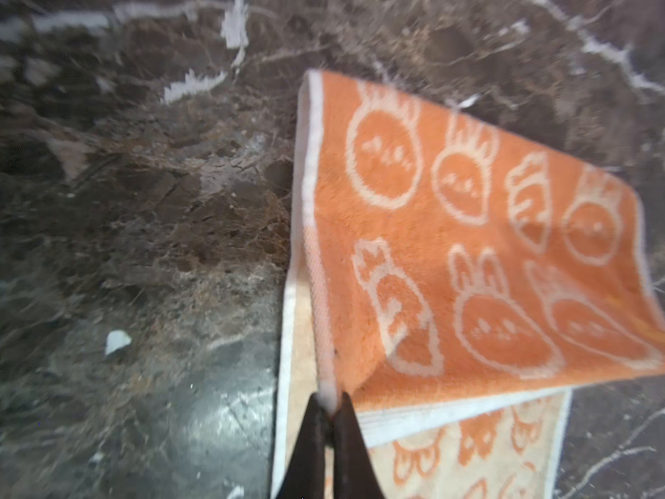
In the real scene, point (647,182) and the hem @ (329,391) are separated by thirty-five centimetres, point to point.
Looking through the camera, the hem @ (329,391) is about nine centimetres away.
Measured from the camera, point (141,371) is thirteen centimetres away.
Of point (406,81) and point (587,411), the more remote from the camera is point (587,411).
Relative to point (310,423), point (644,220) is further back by nineteen centimetres.
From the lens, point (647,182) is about twenty-six centimetres away.
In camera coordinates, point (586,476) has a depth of twenty-nine centimetres.
